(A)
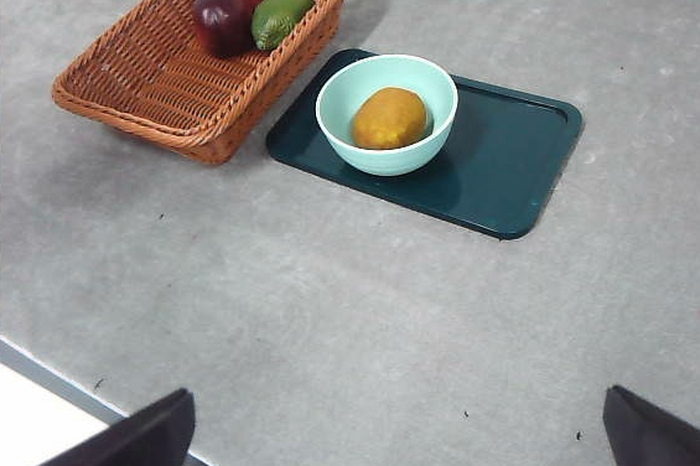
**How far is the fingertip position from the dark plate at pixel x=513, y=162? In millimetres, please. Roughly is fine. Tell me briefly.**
404 millimetres from the fingertips.

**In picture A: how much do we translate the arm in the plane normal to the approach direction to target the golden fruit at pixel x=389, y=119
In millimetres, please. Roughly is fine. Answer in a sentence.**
Go 8 millimetres left and 20 millimetres up.

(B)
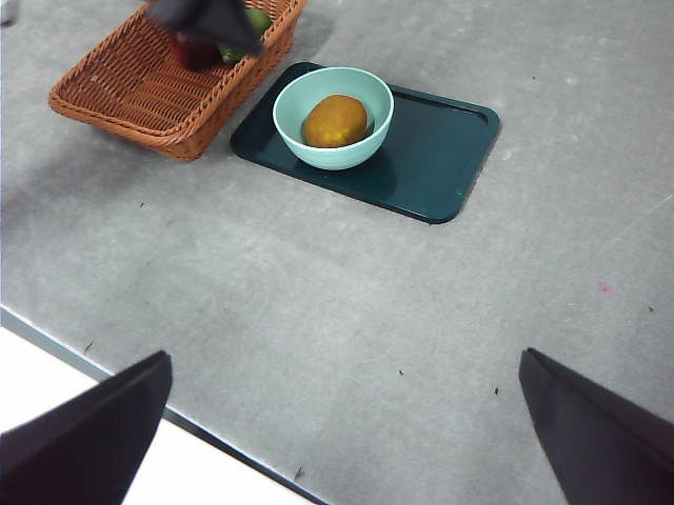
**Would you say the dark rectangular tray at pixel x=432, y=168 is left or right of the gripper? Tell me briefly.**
Right, no doubt.

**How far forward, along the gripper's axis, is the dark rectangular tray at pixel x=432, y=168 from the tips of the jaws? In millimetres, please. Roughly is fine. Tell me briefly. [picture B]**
Looks like 382 millimetres.

